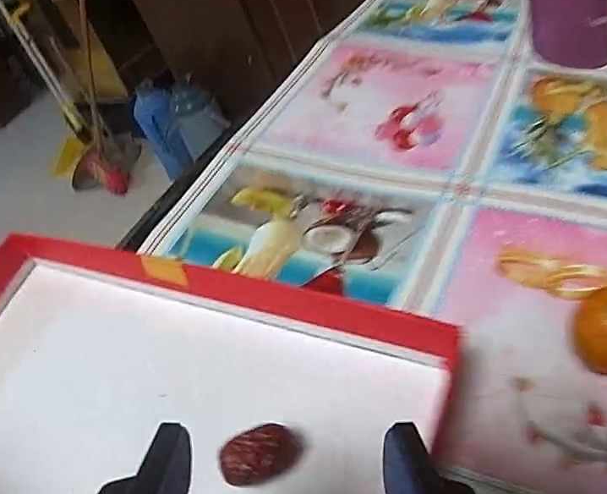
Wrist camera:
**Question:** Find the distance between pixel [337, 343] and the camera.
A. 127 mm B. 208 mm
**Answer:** B. 208 mm

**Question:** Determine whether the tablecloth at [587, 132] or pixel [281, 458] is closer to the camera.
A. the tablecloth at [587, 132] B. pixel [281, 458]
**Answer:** B. pixel [281, 458]

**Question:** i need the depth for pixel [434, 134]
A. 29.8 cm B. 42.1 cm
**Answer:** A. 29.8 cm

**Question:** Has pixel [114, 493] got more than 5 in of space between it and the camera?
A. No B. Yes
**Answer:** A. No

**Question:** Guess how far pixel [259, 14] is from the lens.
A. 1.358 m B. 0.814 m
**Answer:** A. 1.358 m

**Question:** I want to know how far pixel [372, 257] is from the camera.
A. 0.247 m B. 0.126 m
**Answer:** A. 0.247 m

